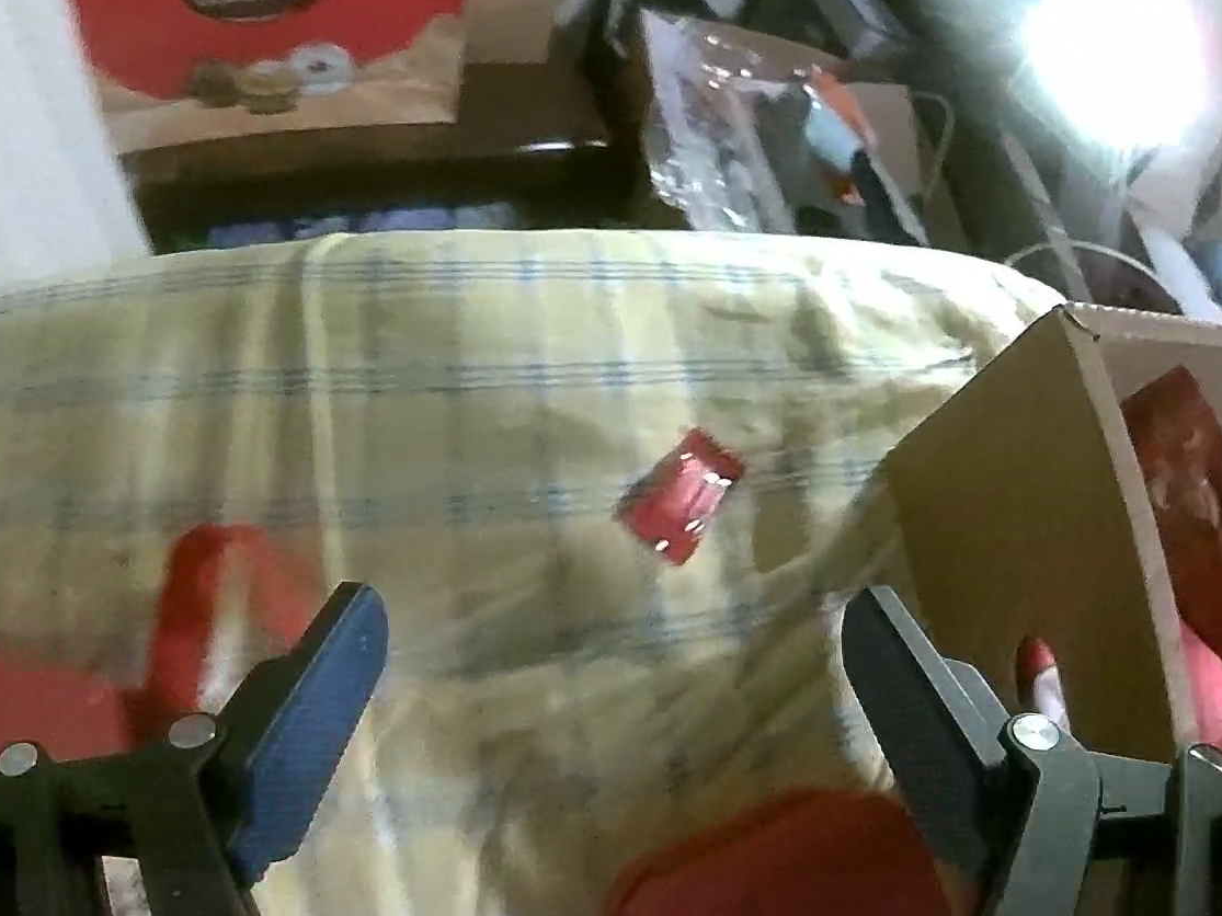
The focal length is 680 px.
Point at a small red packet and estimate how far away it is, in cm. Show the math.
Position in the image: (682, 494)
Edge pixels: (651, 469), (712, 517)
Span in pixels = √((712 − 651)² + (517 − 469)²) = 78 px
Physical span ≈ 2.6 cm
Distance from the camera = focal length × physical span / span in pixels = 680 × 2.6 / 78 = 22.7 cm
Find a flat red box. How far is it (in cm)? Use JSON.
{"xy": [784, 914], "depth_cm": 11.8}
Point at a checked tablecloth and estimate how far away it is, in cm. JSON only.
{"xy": [455, 421], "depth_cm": 21.8}
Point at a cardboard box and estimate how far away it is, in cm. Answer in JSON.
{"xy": [1003, 530], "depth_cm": 18.3}
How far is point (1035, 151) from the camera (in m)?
0.51
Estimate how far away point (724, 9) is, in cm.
85.5
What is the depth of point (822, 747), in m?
0.19
